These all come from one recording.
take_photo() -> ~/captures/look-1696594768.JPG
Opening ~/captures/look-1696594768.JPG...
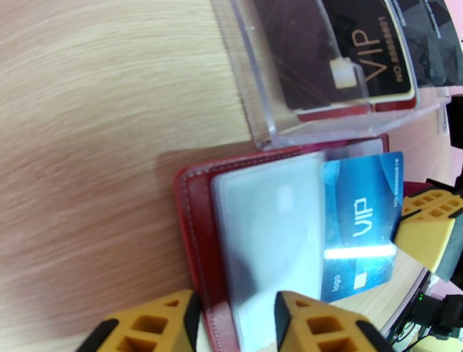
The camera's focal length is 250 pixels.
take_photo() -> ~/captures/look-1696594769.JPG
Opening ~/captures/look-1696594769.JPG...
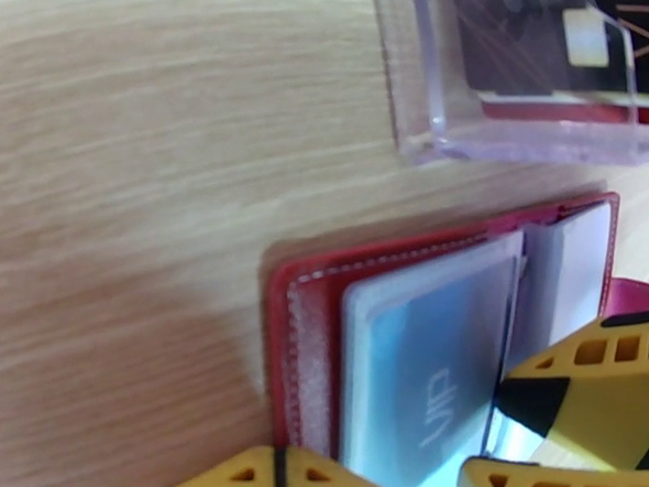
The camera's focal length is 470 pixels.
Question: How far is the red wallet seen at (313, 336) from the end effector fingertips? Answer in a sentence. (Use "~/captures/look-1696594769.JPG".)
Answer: Distance from the claw tips to the red wallet seen at (313, 336) is estimated at 0.030 meters.

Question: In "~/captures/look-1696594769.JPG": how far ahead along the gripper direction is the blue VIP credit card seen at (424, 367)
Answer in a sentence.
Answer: The along-axis distance from the fingertips to the blue VIP credit card seen at (424, 367) works out to 0.016 meters.

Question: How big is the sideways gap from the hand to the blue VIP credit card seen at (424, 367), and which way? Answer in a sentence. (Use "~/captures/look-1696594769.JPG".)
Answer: Measured left/right from the fingertips, the blue VIP credit card seen at (424, 367) sits 0.031 meters right.

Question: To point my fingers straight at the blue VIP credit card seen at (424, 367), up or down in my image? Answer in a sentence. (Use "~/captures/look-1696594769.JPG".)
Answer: In the gripper's camera frame, the direction toward the blue VIP credit card seen at (424, 367) is up.

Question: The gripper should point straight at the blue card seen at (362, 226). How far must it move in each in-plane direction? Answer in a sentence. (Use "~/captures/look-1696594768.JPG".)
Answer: You point straight at the blue card seen at (362, 226) after moving 0.066 meters right and 0.010 meters up.

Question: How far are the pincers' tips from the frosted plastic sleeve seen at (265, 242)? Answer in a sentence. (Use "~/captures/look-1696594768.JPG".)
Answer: The gap between the jaw tips and the frosted plastic sleeve seen at (265, 242) is about 0.026 meters.

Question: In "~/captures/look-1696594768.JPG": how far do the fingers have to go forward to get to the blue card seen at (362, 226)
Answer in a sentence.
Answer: The approach depth from the fingertips to the blue card seen at (362, 226) is about 0.032 meters.

